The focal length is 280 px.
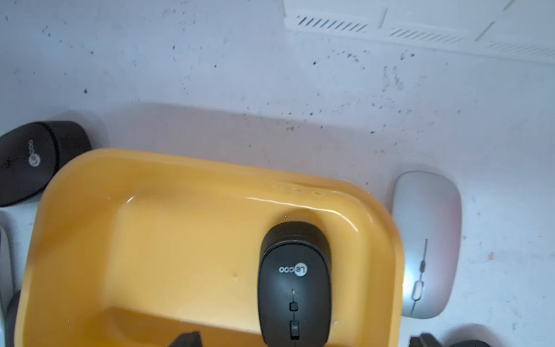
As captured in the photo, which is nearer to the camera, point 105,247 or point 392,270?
point 392,270

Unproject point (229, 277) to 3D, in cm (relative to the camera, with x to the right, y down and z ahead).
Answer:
(-4.0, 8.5, 24.5)

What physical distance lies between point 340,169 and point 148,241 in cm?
17.8

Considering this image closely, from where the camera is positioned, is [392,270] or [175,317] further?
[175,317]

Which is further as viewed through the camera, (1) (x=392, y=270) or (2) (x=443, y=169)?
(2) (x=443, y=169)

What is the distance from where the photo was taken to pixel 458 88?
237 mm

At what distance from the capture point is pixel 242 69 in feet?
0.88

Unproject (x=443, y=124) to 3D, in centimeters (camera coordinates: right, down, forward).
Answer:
(14.8, -4.1, 23.5)

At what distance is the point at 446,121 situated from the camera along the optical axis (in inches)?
9.23

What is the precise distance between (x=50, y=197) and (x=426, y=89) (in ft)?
0.99

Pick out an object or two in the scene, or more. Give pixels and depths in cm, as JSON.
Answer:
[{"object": "storage box", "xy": [141, 240], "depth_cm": 26.1}, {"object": "pale mouse", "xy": [426, 245], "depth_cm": 20.2}]

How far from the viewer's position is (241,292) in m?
0.24

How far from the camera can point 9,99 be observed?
0.30m

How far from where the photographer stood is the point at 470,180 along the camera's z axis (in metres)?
0.23

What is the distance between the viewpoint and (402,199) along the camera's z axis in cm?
21.6

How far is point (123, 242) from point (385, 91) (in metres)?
0.26

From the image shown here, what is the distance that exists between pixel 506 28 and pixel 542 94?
0.07 m

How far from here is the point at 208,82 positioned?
0.892ft
